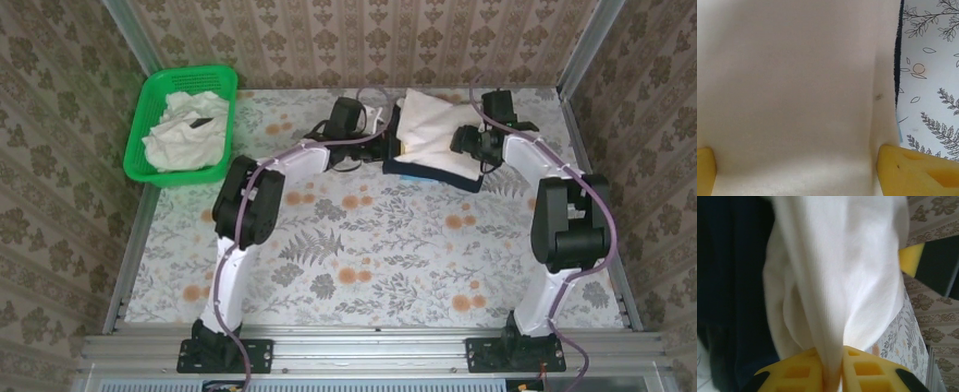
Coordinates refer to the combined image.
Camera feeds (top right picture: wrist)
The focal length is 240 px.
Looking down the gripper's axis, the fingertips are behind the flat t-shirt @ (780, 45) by 2.4 centimetres.
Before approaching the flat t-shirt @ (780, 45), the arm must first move 0.6 centimetres left and 3.9 centimetres up.
